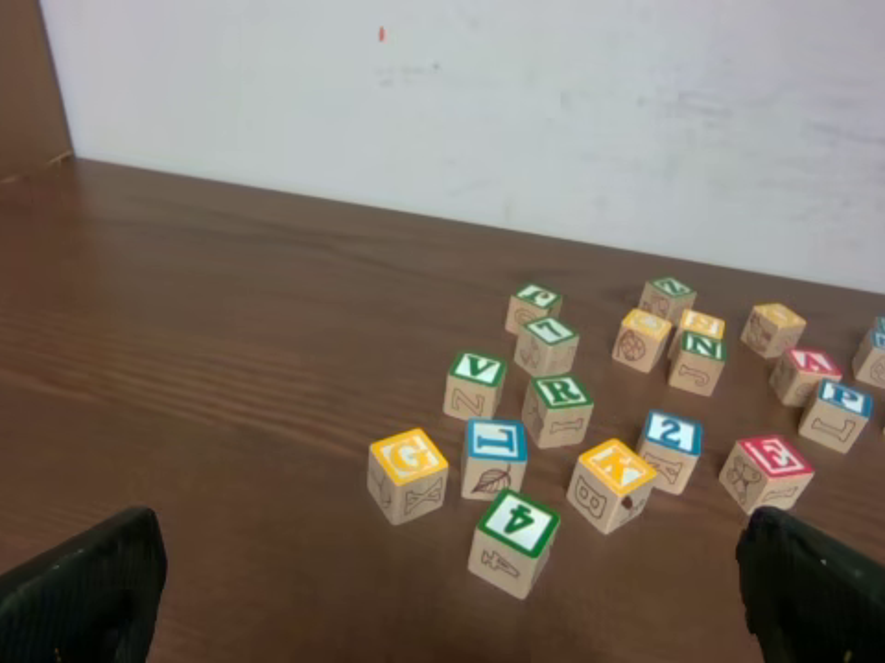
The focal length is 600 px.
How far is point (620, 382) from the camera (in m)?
0.414
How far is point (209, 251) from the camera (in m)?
0.509
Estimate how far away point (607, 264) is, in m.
0.571
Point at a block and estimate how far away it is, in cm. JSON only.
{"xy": [408, 463], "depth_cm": 28.9}
